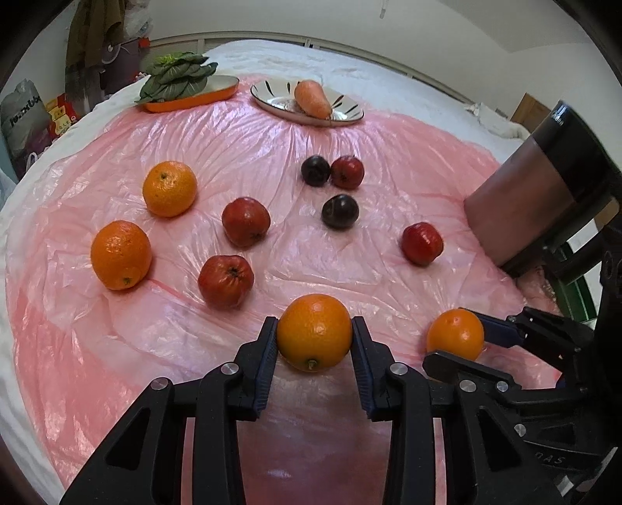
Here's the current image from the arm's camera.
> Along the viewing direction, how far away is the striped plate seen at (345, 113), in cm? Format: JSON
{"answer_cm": 36.1}
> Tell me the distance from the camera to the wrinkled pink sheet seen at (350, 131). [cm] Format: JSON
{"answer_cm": 29.1}
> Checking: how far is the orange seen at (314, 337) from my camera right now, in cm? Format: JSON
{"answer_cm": 9.9}
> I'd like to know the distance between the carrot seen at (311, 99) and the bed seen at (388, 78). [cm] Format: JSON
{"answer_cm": 78.9}
